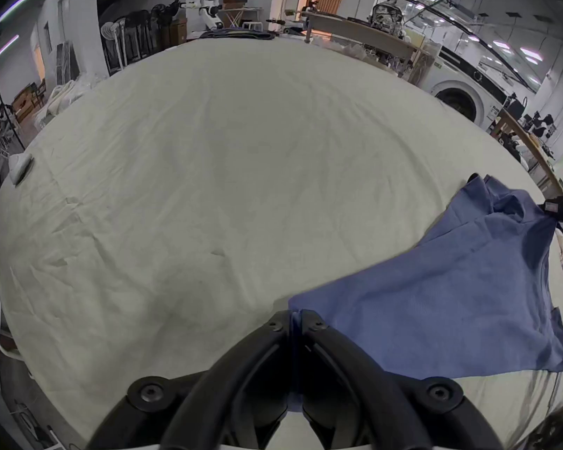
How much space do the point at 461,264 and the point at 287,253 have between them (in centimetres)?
20.7

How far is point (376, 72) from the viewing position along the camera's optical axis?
0.522m

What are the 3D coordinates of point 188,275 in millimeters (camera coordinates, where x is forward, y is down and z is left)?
(138, 38, 71)

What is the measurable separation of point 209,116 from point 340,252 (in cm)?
23.2

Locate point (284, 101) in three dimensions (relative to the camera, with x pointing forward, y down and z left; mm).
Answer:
(270, -190, -3)

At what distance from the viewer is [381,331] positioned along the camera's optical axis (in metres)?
0.134

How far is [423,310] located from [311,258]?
4.81 inches

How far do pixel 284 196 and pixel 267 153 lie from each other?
0.060 m

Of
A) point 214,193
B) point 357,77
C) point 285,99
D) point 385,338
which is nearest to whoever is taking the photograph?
point 385,338

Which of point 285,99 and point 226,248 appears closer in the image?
point 226,248

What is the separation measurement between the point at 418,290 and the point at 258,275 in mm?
148

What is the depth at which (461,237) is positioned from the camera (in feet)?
0.600

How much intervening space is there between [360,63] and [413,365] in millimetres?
884

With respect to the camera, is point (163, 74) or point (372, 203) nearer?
point (372, 203)

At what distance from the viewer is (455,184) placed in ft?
0.791

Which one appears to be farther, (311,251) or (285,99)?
(285,99)

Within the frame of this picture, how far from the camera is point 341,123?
26.0 centimetres

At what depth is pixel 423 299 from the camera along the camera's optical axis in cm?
15.0

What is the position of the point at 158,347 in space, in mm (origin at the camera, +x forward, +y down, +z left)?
(110, 89, 90)

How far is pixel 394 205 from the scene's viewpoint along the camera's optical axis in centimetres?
19.6

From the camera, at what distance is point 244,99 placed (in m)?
0.260

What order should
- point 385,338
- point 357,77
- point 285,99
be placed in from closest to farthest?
1. point 385,338
2. point 285,99
3. point 357,77

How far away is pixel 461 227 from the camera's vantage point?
19.0cm
